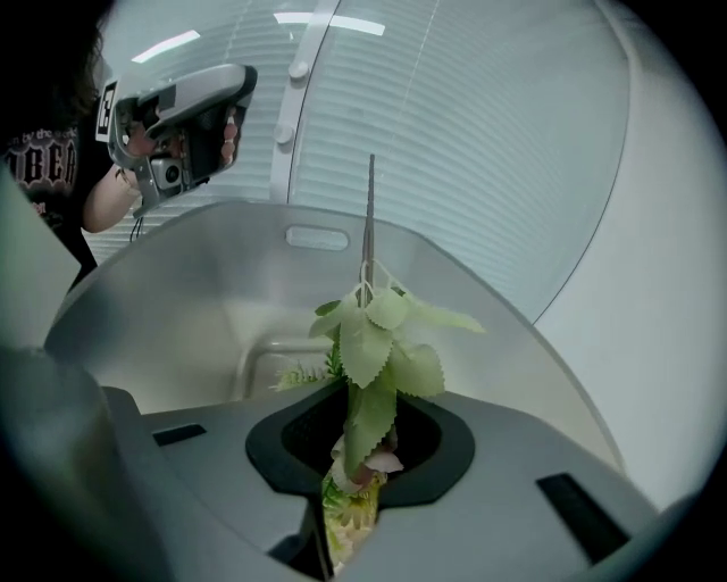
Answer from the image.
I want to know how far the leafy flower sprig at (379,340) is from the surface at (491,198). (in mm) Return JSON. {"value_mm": 448}
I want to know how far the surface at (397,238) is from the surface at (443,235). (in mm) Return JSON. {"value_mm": 215}
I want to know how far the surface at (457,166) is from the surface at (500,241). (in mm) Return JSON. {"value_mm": 252}
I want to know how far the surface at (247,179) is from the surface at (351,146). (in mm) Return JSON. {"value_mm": 197}
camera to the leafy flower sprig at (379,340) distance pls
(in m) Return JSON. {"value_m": 0.088}
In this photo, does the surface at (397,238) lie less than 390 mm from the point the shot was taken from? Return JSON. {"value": true}
